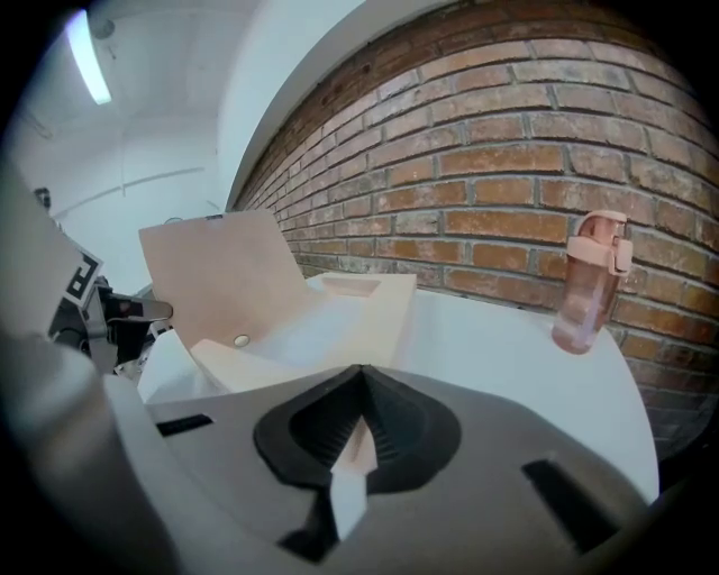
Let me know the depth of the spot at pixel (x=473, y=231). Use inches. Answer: 11.2 inches
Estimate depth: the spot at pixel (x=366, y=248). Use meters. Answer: 0.495 meters
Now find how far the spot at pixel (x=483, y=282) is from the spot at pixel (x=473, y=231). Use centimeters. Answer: 10.3 centimeters
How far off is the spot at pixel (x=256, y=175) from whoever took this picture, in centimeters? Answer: 99.6 centimeters
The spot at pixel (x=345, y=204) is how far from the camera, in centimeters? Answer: 49.8 centimeters
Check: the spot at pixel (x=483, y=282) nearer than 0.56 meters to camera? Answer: yes
